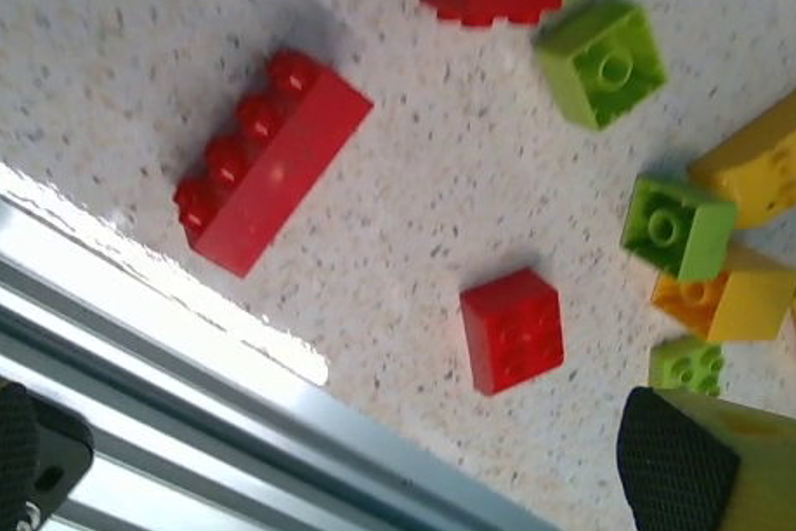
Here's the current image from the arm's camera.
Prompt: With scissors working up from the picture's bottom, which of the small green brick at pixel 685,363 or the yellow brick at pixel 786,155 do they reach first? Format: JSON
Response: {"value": "the small green brick"}

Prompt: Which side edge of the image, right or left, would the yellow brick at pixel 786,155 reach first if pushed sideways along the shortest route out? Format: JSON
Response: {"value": "right"}

